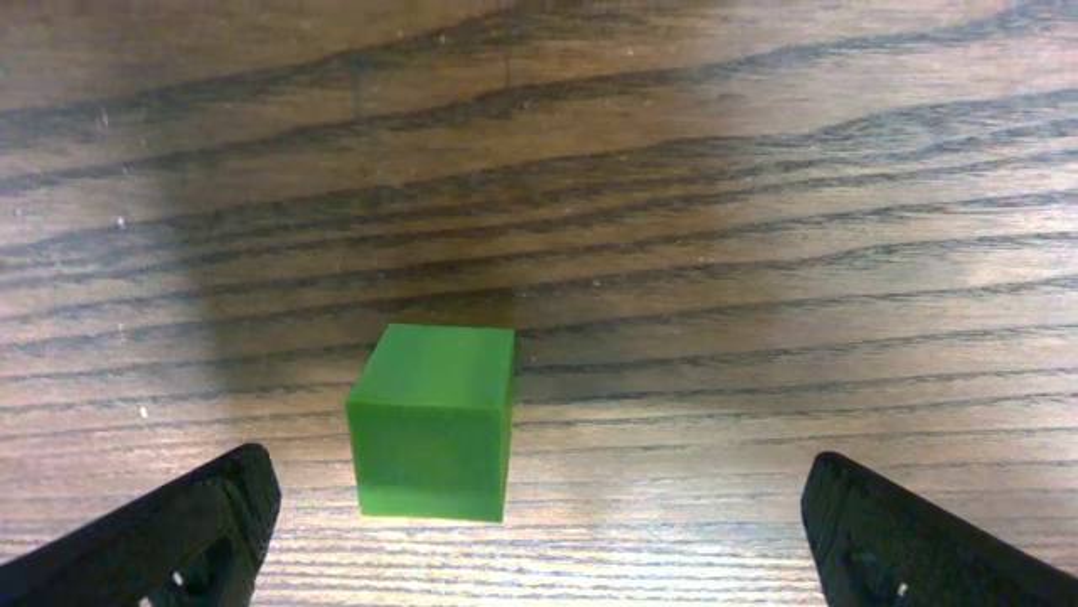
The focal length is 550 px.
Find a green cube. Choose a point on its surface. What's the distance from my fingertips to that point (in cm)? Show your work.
Where the fingertips would meet: pixel (538, 479), depth ≈ 9.9 cm
Green cube: pixel (432, 420), depth ≈ 8.8 cm
Forward = object depth - fingertip depth = 8.8 - 9.9 = -1.1 cm
Right of the fingertips ≈ -1.7 cm
Down from the fingertips ≈ -1.3 cm
Straight-line distance = √(forward² + right² + down²) = √((-1.1)² + (-1.7)² + (-1.3)²) = 2.4 cm
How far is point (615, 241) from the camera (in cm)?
10.2
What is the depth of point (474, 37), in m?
0.088
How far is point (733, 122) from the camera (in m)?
0.092
